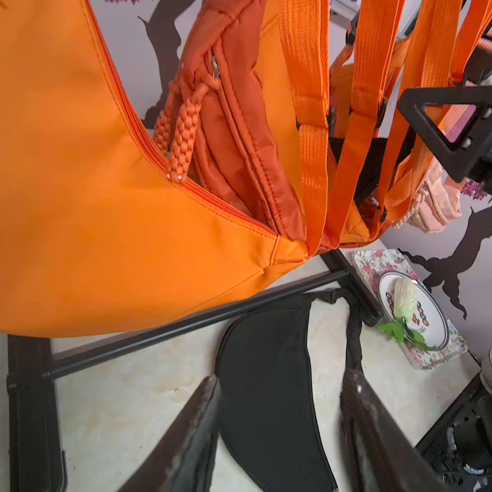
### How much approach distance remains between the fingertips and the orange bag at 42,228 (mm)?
80 millimetres forward.

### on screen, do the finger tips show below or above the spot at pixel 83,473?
Above.

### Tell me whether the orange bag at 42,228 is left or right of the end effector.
Left.

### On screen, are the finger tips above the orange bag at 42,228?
No.

